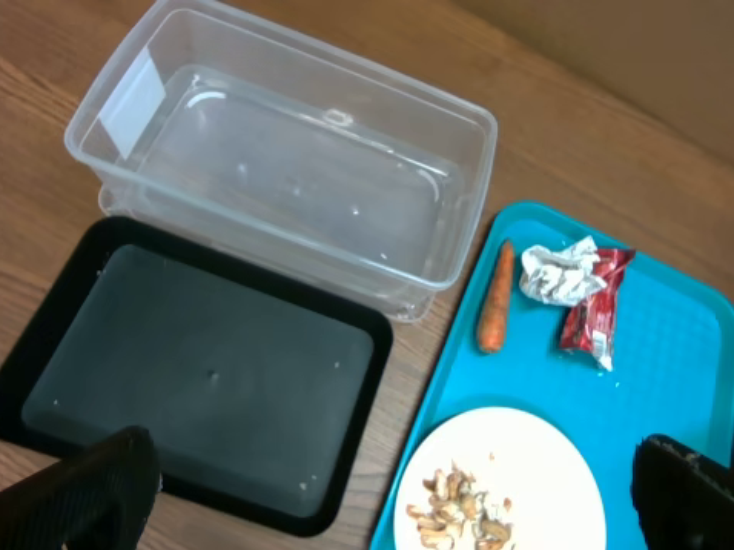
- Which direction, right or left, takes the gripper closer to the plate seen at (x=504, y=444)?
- right
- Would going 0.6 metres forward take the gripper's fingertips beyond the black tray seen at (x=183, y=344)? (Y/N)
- Y
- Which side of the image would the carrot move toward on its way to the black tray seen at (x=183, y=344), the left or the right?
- left
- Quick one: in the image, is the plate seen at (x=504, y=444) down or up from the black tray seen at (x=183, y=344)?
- down
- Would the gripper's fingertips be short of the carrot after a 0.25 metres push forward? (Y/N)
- Y
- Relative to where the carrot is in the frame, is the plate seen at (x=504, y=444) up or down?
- down
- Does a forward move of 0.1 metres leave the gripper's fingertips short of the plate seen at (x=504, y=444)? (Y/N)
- Y
